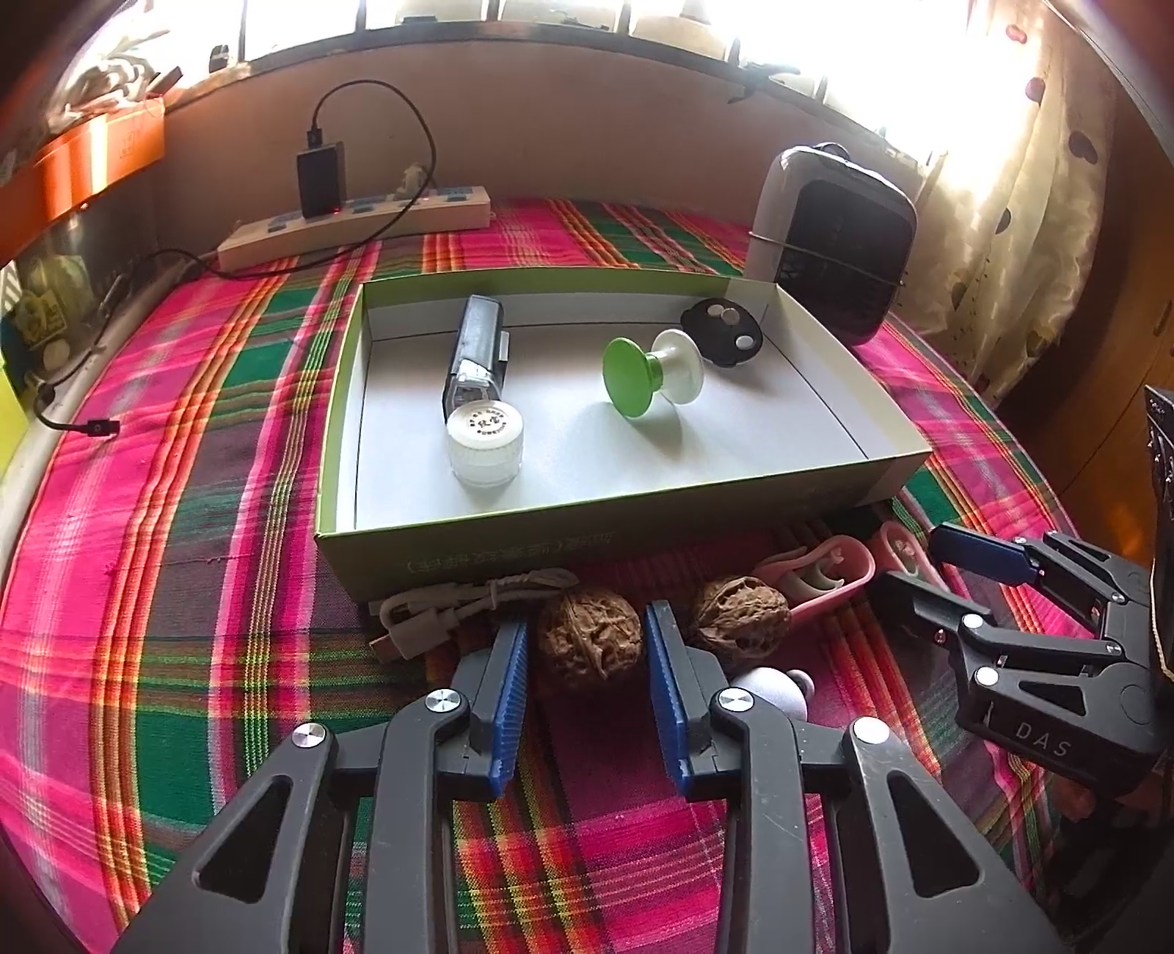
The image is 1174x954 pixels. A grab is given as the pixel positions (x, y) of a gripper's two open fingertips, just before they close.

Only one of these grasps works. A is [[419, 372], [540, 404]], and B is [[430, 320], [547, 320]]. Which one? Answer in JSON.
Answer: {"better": "A", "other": "misses"}

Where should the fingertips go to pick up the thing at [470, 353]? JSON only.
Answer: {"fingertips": [[427, 398], [533, 392]]}

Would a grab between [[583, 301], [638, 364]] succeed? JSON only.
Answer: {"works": true}

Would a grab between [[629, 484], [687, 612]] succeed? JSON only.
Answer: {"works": true}

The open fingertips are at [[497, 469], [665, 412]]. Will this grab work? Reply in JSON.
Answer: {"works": false, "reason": "finger_hits_object"}

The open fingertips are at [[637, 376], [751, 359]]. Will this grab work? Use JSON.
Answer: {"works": false, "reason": "blocked"}

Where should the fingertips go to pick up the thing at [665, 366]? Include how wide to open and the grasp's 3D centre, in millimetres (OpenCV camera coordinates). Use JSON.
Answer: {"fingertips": [[575, 375], [715, 417]], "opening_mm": 64, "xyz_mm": [26, -44, 190]}

